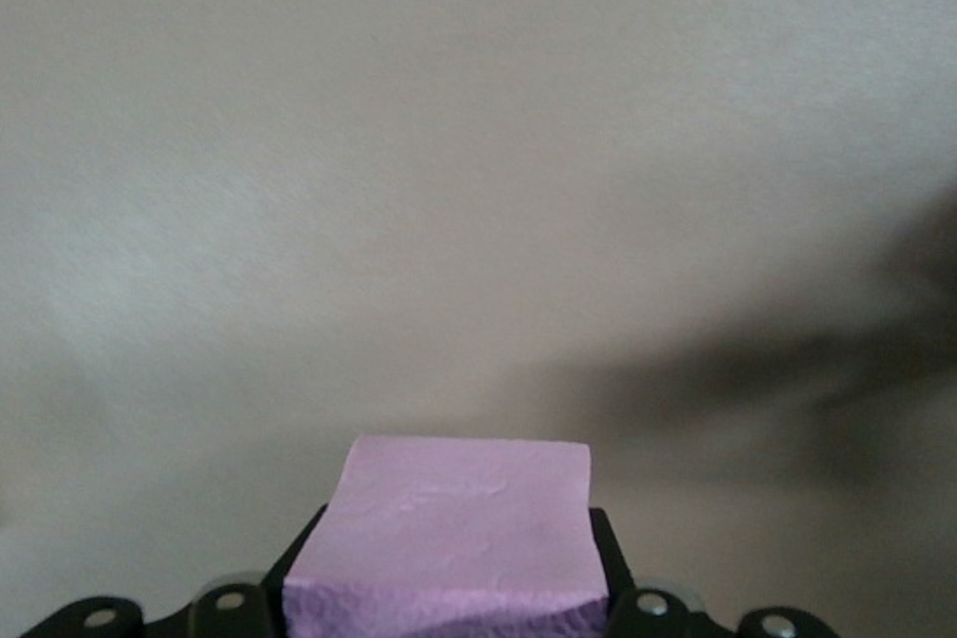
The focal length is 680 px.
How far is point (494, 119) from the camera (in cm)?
25.8
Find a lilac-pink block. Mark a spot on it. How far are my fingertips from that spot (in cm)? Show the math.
Where the fingertips would meet: pixel (461, 560), depth: about 16.4 cm
Lilac-pink block: pixel (447, 589), depth: about 12.0 cm
Ahead = object depth - fingertip depth = 12.0 - 16.4 = -4.4 cm
Right of the fingertips: about 0.0 cm
Down from the fingertips: about -1.1 cm
Distance = sqrt(ahead^2 + right^2 + down^2) = sqrt((-4.4)^2 + 0.0^2 + (-1.1)^2) = 4.5 cm
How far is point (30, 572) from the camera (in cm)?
29.3
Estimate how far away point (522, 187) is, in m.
0.26
